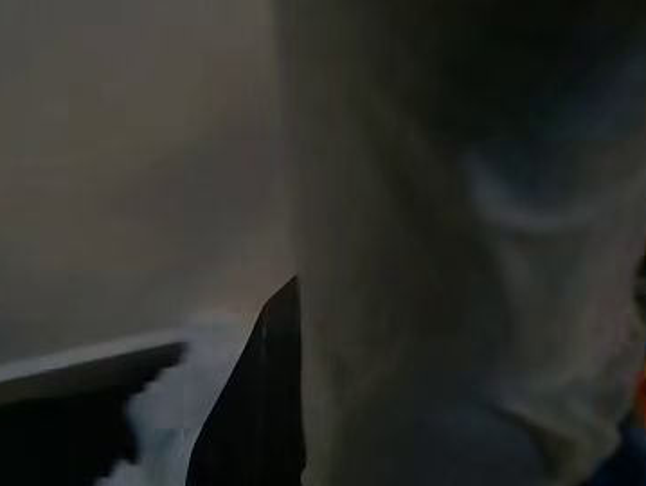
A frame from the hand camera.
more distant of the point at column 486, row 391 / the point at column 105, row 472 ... the point at column 105, row 472
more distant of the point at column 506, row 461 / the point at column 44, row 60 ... the point at column 44, row 60
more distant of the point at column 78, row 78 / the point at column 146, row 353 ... the point at column 146, row 353
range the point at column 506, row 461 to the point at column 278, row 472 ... 0.022 meters
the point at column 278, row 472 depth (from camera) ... 0.069 meters
